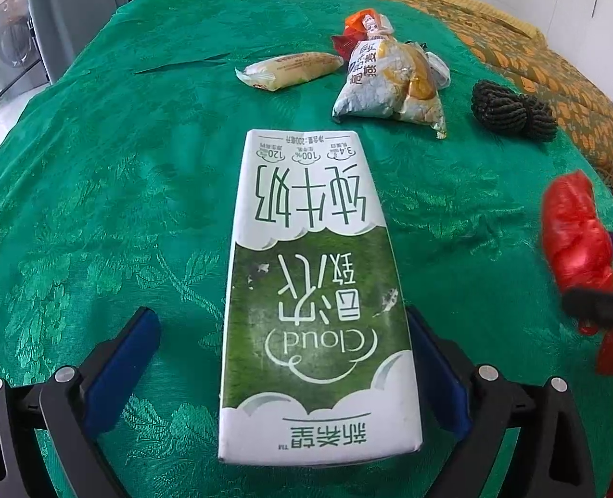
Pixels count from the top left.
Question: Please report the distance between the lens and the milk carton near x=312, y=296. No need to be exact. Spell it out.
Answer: Seventy-six millimetres

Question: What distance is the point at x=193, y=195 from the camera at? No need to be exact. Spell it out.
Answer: One hundred forty-one millimetres

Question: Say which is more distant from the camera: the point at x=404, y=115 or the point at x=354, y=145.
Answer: The point at x=404, y=115

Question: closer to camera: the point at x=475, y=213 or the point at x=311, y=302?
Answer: The point at x=311, y=302

